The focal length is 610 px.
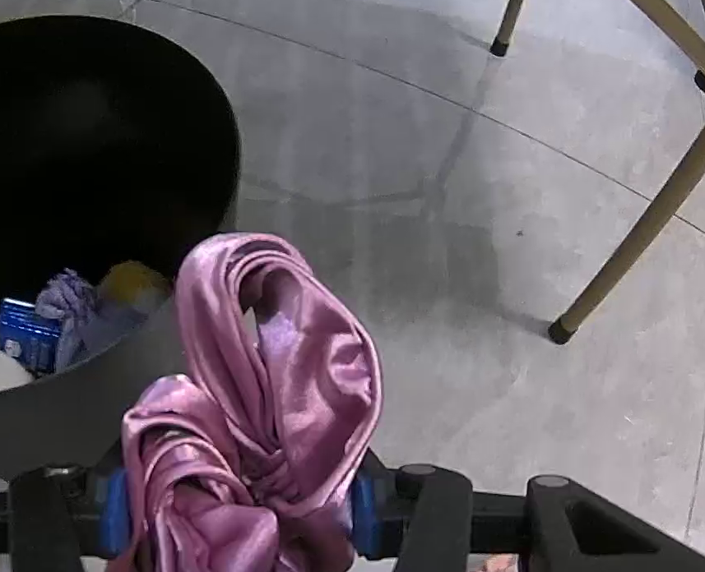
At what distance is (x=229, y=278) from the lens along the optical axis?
0.405 feet

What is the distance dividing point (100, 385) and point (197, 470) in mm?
117

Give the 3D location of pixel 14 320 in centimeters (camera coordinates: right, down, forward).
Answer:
(-22.8, 2.4, 37.1)

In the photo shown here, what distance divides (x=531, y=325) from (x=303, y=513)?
493mm

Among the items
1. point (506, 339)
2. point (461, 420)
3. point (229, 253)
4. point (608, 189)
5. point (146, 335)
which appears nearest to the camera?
point (229, 253)

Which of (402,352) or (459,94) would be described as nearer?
(402,352)

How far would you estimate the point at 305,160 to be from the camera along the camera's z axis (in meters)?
0.62

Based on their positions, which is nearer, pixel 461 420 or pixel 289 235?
pixel 461 420

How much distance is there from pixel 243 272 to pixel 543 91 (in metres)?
0.75

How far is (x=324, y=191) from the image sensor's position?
606mm

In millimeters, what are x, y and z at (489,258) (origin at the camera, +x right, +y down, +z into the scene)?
(137, -27, 601)

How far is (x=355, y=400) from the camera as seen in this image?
0.395ft

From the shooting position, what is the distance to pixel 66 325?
0.37m

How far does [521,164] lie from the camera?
68.0 centimetres

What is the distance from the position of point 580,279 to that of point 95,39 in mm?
510

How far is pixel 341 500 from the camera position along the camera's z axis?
0.375 feet

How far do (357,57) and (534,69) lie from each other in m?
0.26

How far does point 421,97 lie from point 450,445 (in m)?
0.41

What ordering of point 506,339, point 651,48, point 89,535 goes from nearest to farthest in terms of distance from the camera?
point 89,535
point 506,339
point 651,48

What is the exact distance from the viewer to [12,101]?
30.8cm

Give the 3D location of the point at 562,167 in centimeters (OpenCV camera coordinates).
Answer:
(25.4, -14.0, 69.5)

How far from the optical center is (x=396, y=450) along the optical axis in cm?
48.4

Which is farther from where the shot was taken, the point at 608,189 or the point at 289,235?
the point at 608,189
